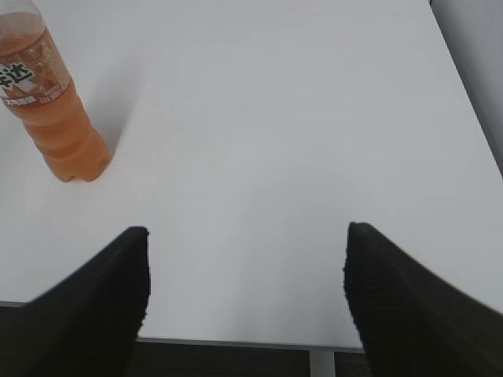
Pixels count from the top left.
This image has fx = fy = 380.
* **gripper advance to level with the bottle:** 24 centimeters
* **the bottle L-R distance from jaws:** left 18 centimeters
